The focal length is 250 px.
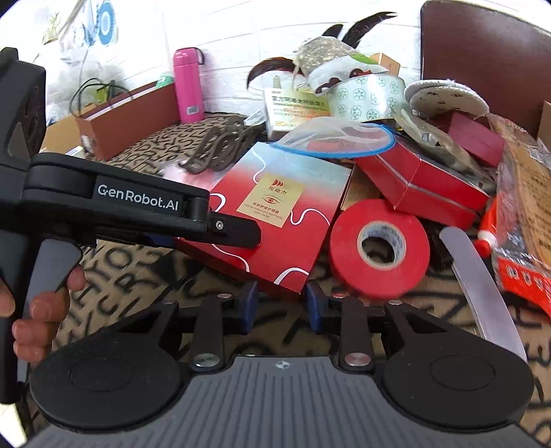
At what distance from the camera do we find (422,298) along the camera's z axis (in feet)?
0.51

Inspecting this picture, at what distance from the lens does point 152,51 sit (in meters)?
0.60

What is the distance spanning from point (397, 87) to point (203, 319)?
0.816ft

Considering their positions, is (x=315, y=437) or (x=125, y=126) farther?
(x=125, y=126)

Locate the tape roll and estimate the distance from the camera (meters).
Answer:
[379, 248], 0.182 meters

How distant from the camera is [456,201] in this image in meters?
0.17

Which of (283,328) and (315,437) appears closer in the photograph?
(315,437)

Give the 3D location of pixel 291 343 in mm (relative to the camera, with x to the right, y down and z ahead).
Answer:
(5, 73, 145)

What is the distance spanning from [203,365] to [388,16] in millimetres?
399

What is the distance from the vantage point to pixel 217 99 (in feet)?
1.93

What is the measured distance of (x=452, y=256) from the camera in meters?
0.17

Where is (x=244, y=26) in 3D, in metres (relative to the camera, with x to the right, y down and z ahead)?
(-0.084, -0.419, 0.428)

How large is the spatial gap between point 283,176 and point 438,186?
0.12m

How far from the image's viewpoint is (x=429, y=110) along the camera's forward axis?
19.6 cm

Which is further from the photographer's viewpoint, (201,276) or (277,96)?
(277,96)

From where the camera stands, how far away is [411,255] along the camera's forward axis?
16.2 centimetres

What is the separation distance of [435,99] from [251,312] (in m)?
0.20

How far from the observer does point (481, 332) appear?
0.398 ft
